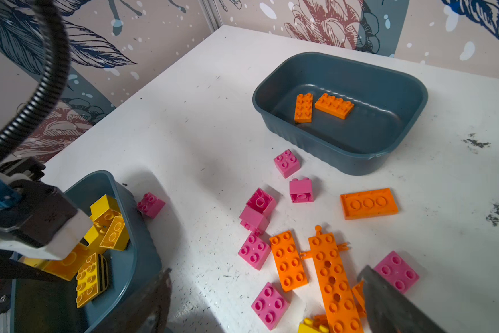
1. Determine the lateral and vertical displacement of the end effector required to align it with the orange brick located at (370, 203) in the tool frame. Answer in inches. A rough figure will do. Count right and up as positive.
[5, -3]
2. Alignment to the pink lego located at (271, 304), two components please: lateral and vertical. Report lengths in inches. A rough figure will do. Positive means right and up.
[0, -6]
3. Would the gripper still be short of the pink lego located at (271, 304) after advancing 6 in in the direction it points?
no
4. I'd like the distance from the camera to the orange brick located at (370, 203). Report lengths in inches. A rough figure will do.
10
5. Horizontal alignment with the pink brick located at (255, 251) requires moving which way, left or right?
left
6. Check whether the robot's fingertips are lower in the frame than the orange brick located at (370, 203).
yes
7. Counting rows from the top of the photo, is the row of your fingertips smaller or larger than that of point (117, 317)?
smaller
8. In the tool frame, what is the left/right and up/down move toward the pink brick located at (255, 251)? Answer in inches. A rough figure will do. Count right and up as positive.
[-1, -5]
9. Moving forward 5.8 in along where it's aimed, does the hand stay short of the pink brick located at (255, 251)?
no
